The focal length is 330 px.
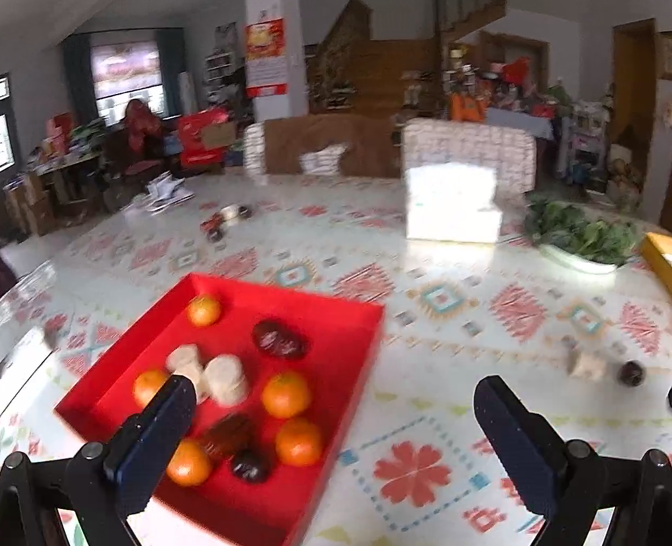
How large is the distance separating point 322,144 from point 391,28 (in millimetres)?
4213

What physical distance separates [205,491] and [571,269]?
50.7cm

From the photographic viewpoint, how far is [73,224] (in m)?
2.88

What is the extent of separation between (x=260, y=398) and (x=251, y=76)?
2769mm

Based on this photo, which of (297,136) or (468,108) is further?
(468,108)

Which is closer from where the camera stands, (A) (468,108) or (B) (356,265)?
(B) (356,265)

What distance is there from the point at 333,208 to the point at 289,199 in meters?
0.11

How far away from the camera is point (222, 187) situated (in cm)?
77.7

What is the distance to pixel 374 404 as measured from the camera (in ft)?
0.81

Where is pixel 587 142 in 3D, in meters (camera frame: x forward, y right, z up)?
(2.752, 2.875, 1.515)

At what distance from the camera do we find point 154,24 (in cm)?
432.5

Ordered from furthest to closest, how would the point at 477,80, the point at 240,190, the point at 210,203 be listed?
the point at 477,80 → the point at 240,190 → the point at 210,203

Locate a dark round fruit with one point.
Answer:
(630,373)

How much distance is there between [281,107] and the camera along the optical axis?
2.42 m

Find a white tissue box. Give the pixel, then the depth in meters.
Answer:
[453, 211], 0.441 meters

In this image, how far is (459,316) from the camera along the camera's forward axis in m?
0.33

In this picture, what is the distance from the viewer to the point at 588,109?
2573 mm

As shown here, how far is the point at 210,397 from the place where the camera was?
253 mm

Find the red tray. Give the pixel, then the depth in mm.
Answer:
[332,333], 316 mm

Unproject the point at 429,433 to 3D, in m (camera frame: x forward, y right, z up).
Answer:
(0.220, 0.070, -0.120)

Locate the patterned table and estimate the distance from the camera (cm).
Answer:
[424, 526], 15.9 cm
